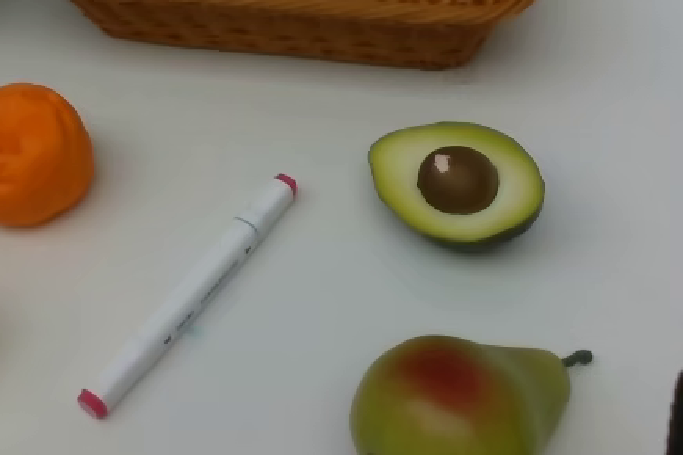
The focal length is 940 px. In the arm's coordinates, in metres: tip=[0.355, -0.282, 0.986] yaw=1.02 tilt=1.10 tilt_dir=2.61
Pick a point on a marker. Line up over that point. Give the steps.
Marker: at (188, 289)
Going straight down, the gripper lands: below the picture
Gap right in the picture: about -0.053 m
Gap up in the picture: about 0.193 m
Picture right, in the arm's axes = (cos(yaw), sin(yaw)) = (cos(1.02), sin(1.02)) = (0.523, 0.852)
Picture up, in the arm's axes = (-sin(yaw), cos(yaw)) = (-0.852, 0.523)
Move = gap right * picture right + gap up * picture up = -0.053 * (0.523, 0.852) + 0.193 * (-0.852, 0.523) = (-0.192, 0.056) m
Target = tip + move = (0.355, -0.282) + (-0.192, 0.056) = (0.163, -0.226) m
Length of the move = sqrt((-0.192)^2 + 0.056^2) = 0.200 m
Already lined up (within 0.02 m)? 0.200 >= 0.02, so no
